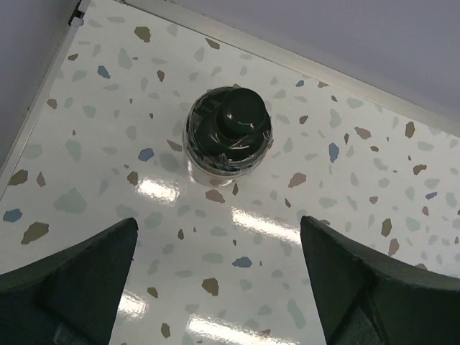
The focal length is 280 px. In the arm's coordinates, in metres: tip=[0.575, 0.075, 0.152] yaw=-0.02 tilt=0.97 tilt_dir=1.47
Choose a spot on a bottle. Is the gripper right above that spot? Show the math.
Bottle: pixel (227, 129)
Spot straight below the gripper: (207, 216)
Offset right in the image ~ 0.005 m
Offset up in the image ~ 0.052 m
Image right, in the arm's axes = (cos(yaw), sin(yaw)) = (cos(-0.02), sin(-0.02)) = (1.000, -0.020)
Image up, in the arm's axes = (-sin(yaw), cos(yaw)) = (0.020, 1.000)
Move = offset right * image right + offset up * image up = 0.005 * (1.000, -0.020) + 0.052 * (0.020, 1.000) = (0.006, 0.052) m
New position = tip + move = (0.575, 0.075) + (0.006, 0.052) = (0.581, 0.127) m
Distance to move = sqrt(0.006**2 + 0.052**2) = 0.052 m
Lined up (within 0.02 m)? 0.052 >= 0.02, so no
